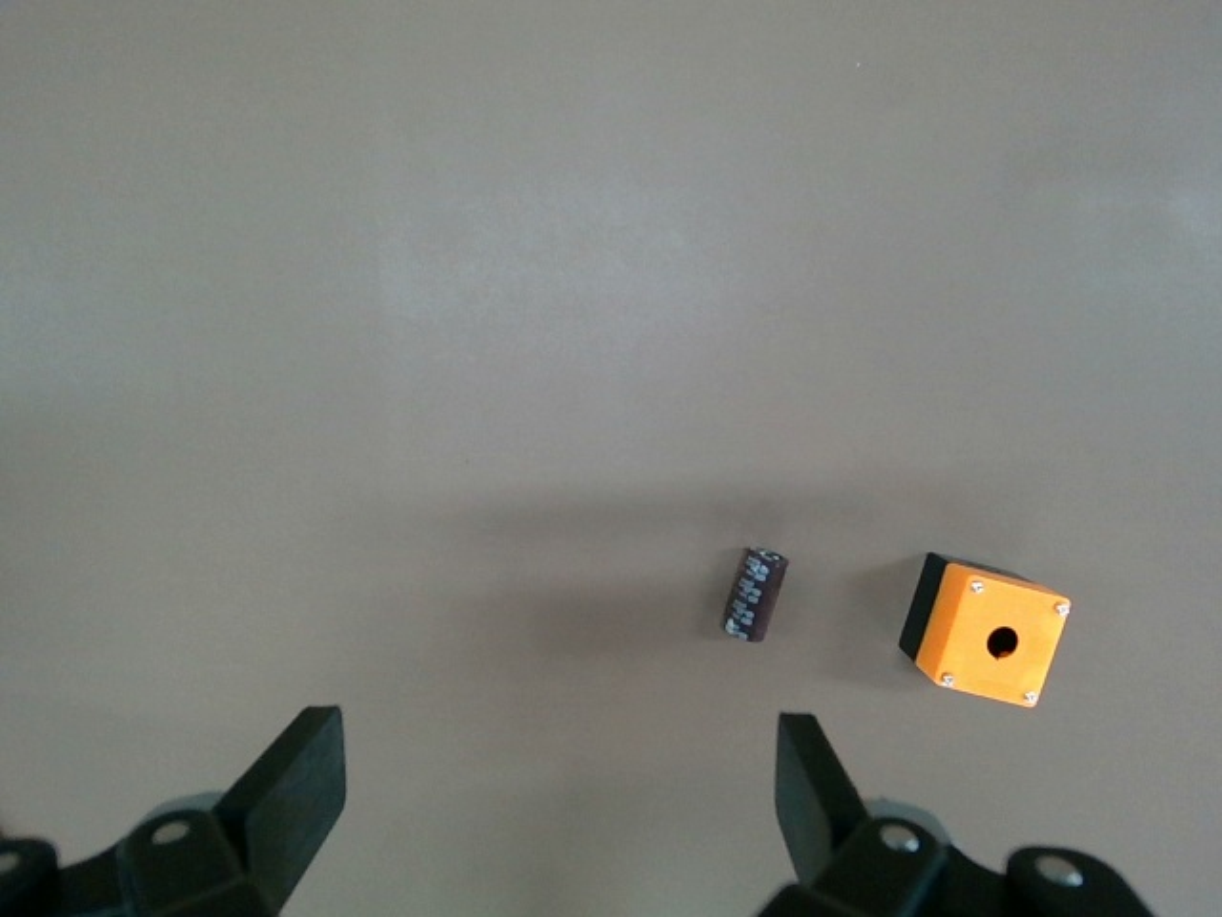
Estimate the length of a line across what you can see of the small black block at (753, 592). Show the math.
Actual span ~ 6.4 cm
Edge pixels: (739, 639), (767, 551)
Apparent span = sqrt((767 - 739)**2 + (639 - 551)**2) = 92 px
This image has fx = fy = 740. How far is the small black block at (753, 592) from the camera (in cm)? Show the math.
Depth = focal length * actual span / apparent span = 740 * 6.4 / 92 = 51.5 cm
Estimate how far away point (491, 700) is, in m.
0.54
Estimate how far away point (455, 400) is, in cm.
51.5
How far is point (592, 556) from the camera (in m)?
0.53
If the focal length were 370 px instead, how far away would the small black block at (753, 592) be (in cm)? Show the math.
Depth = focal length * actual span / apparent span = 370 * 6.4 / 92 = 25.7 cm
